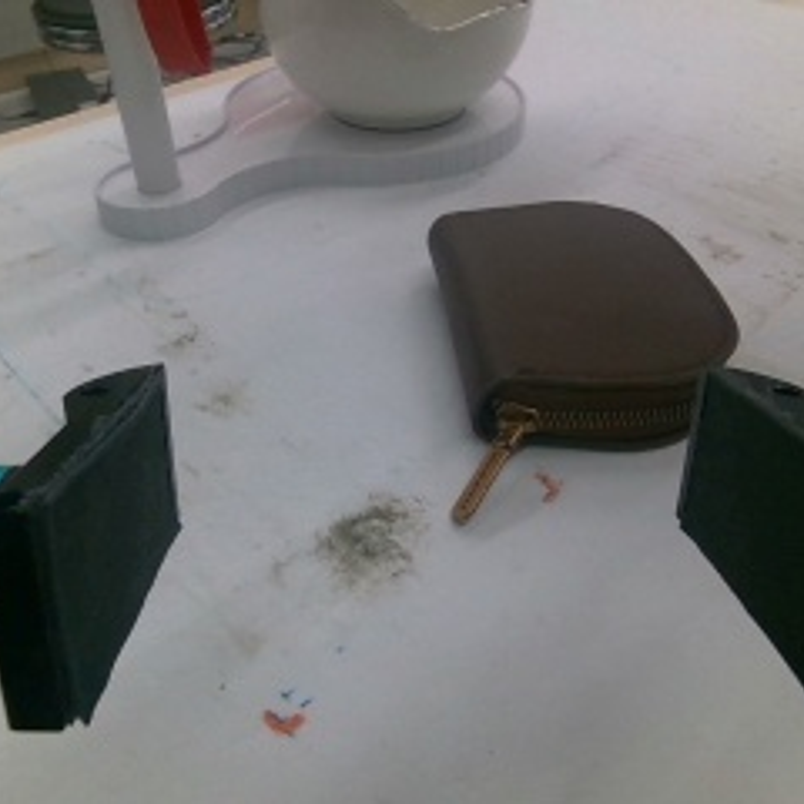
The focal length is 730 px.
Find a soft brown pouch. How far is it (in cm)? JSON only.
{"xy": [594, 326], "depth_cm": 22.5}
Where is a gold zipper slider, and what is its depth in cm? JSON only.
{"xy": [514, 417], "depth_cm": 21.1}
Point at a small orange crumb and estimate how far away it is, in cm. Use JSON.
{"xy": [283, 725], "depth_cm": 16.1}
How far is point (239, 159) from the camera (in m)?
0.356
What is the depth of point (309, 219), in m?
0.337
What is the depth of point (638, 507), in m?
0.206
